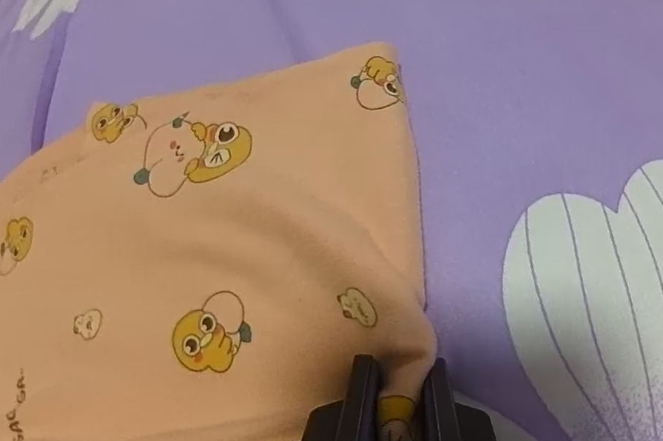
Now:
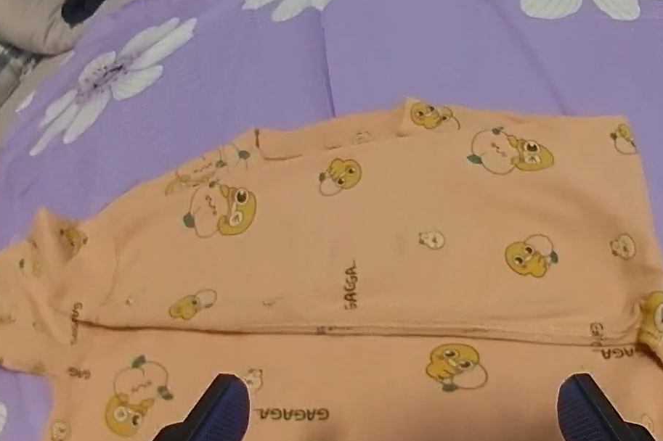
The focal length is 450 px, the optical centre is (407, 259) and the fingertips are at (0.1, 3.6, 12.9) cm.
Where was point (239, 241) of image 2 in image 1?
out of view
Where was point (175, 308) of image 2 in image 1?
out of view
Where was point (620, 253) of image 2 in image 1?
[355, 315]
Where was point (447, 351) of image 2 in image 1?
out of view
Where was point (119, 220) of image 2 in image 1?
out of view
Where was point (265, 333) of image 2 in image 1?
out of view
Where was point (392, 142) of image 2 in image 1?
[66, 176]
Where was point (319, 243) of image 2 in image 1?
out of view
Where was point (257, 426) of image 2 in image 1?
out of view
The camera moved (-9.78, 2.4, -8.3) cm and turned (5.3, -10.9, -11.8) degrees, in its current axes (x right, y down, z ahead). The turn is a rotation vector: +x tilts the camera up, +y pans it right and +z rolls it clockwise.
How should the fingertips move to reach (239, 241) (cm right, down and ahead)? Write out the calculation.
Same point in image 1: out of view, so can't triangulate
Depth by eye ≈ 24.2 cm
Right of the camera ≈ -9.5 cm
Down from the camera ≈ -1.0 cm
From the fingertips = (right, down, depth) - fingertips = (-9.5, -1.0, 24.2) - (0.1, 3.6, 12.9) = (-9.6, -4.6, 11.3) cm
Is that point where the fingertips would close? no
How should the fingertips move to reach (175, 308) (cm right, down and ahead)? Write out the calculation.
Same point in image 1: out of view, so can't triangulate
Depth by eye ≈ 21.8 cm
Right of the camera ≈ -12.5 cm
Down from the camera ≈ 2.6 cm
From the fingertips = (right, down, depth) - fingertips = (-12.5, 2.6, 21.8) - (0.1, 3.6, 12.9) = (-12.6, -1.0, 8.9) cm
Is that point where the fingertips would close? no
